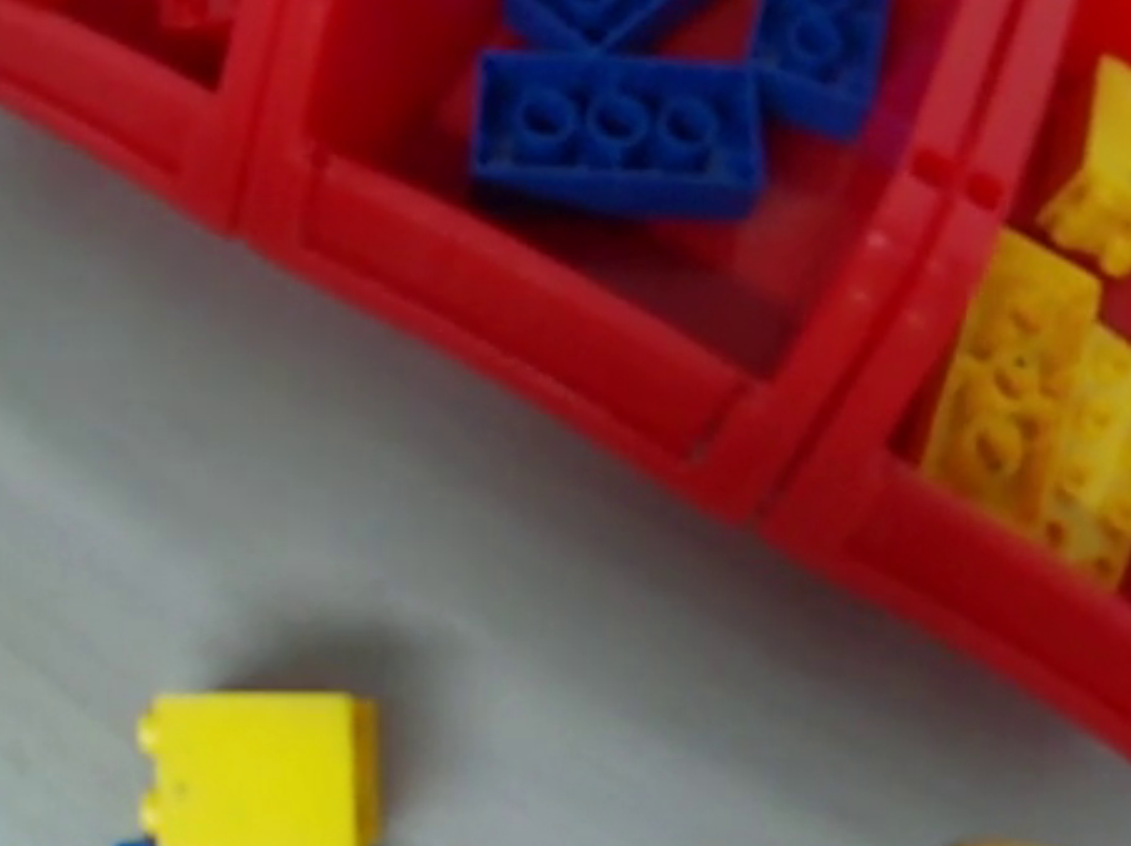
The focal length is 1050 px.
If the yellow brick at (260, 774) had been mistakenly moved to exactly where the small blue studded plastic brick at (635, 138) is, which way would it need to go back in the image, right or left? -> Left.
If this photo were printed on clear film and viewed from the back, would the small blue studded plastic brick at (635, 138) be on the right or left of the yellow brick at (260, 774)? -> Left.
